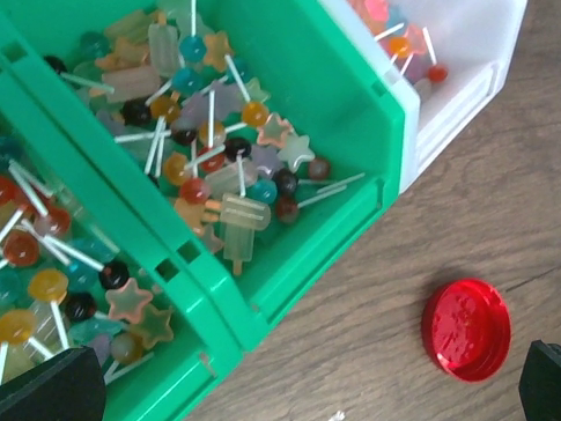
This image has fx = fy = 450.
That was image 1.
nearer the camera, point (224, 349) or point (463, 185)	Point (224, 349).
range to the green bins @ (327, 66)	21.2cm.
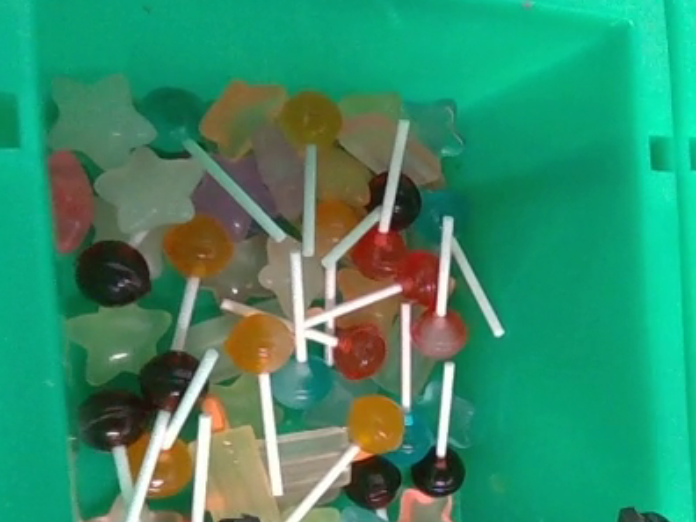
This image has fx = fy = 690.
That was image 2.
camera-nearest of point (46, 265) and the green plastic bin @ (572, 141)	Point (46, 265).
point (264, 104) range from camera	16.2cm.
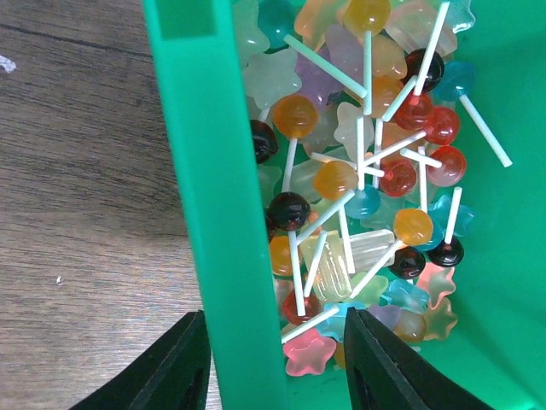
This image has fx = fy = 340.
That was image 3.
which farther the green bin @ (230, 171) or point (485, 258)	Point (485, 258).
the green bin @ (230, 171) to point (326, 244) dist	8.4cm.
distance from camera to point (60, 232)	11.0cm.
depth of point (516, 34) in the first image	26.4cm.
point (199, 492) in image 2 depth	15.3cm.
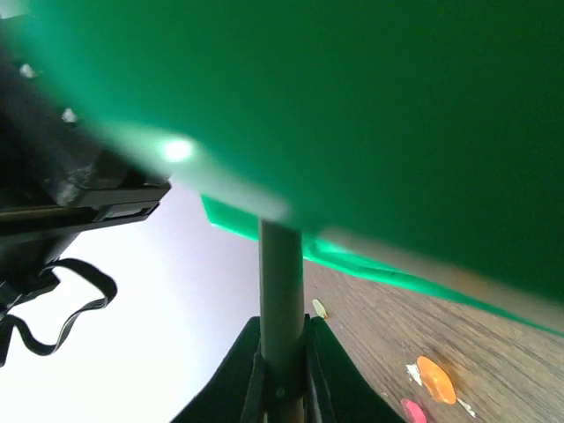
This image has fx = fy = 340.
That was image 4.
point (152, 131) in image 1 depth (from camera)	23.7cm.
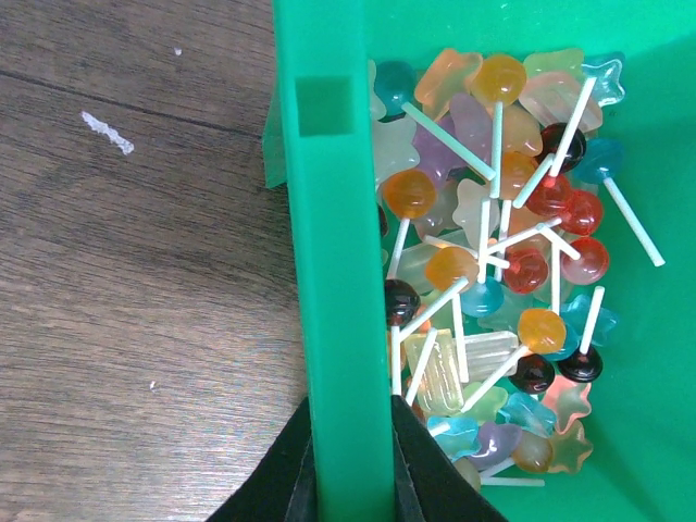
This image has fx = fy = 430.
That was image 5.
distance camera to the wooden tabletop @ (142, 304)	12.2cm.
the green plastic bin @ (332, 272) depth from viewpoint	5.9cm.
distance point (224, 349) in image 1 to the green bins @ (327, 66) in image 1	13.7cm.
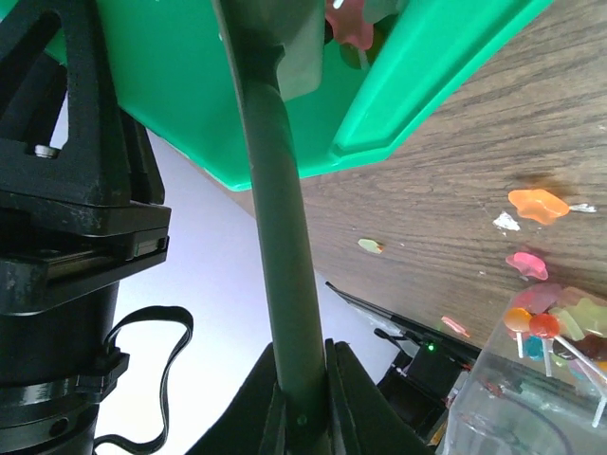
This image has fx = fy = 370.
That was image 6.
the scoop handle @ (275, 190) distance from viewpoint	7.4cm.
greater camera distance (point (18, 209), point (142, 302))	Point (142, 302).
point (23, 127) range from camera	13.7cm.
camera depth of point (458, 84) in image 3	12.1cm.
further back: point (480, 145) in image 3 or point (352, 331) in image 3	Point (480, 145) in image 3.
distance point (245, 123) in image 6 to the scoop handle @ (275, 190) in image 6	1.6cm.
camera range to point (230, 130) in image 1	25.2cm.
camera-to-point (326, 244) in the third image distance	12.2cm.
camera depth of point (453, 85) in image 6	10.6cm.
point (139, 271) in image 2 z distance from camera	15.0cm.
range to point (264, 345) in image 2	15.9cm.
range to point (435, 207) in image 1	30.2cm.
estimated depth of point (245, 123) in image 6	7.8cm.
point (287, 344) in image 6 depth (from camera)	7.1cm.
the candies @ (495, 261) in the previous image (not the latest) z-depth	12.9cm.
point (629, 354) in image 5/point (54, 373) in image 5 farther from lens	Point (629, 354) in image 5.
